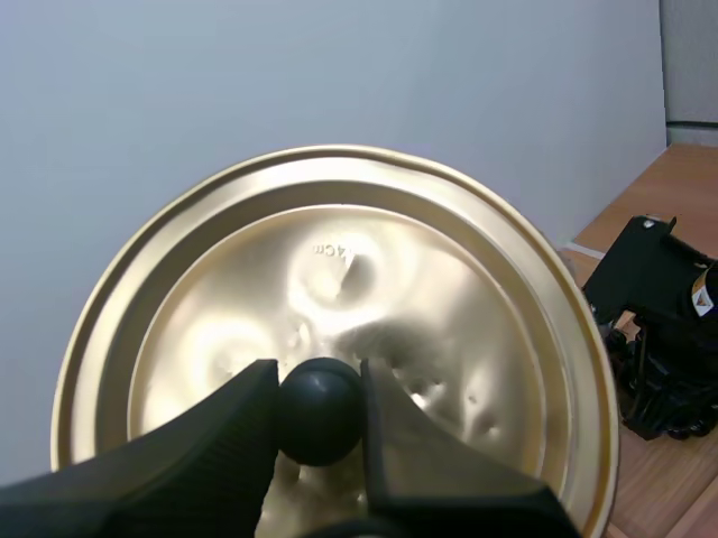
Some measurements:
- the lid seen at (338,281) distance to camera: 14.5 centimetres
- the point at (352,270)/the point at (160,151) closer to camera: the point at (352,270)
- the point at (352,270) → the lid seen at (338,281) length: 0.6 centimetres
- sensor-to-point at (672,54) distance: 60.3 centimetres
